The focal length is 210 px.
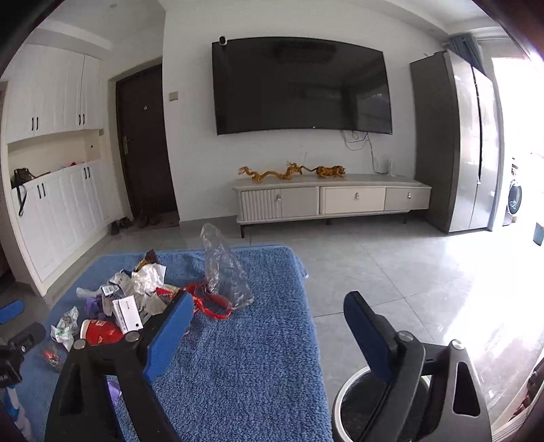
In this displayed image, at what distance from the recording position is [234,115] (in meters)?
1.435

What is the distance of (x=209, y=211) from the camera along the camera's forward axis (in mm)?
1835

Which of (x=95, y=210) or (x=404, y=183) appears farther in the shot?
(x=95, y=210)

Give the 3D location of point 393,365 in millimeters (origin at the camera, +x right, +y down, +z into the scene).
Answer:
(48, 49, 58)

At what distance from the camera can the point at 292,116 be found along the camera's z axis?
147.7 centimetres

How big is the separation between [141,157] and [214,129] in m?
1.275

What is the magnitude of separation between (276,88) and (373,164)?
3.642ft

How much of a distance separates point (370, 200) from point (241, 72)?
1495 millimetres

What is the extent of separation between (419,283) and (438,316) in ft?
0.892

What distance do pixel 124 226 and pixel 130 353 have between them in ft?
8.864

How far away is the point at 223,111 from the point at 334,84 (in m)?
0.960

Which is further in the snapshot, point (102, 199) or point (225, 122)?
point (102, 199)

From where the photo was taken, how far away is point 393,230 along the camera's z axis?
1596mm

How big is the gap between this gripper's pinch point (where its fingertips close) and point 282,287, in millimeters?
250

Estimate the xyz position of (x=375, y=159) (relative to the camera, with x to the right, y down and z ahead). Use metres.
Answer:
(1.011, -0.730, 1.695)

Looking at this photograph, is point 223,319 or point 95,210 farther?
point 95,210

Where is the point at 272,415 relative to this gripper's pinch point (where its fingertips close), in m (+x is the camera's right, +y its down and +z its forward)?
(0.003, 0.160, 0.038)

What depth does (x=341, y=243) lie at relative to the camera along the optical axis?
146.9 centimetres

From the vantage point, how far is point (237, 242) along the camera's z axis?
1586 millimetres

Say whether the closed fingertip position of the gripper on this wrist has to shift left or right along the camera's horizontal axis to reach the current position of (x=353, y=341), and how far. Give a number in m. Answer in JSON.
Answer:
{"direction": "right", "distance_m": 0.338}

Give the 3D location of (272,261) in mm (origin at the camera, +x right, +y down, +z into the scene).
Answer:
(7, 53, 455)

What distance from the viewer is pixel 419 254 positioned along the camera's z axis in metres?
1.219

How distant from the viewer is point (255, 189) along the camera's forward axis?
1.493 meters

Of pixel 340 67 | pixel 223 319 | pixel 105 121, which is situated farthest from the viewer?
pixel 105 121

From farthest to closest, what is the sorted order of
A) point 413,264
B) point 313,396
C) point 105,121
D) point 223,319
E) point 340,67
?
point 105,121
point 340,67
point 413,264
point 223,319
point 313,396

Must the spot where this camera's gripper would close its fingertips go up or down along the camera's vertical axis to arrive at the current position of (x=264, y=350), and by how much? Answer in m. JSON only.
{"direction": "down", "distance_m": 0.117}

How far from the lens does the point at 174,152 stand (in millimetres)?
1599
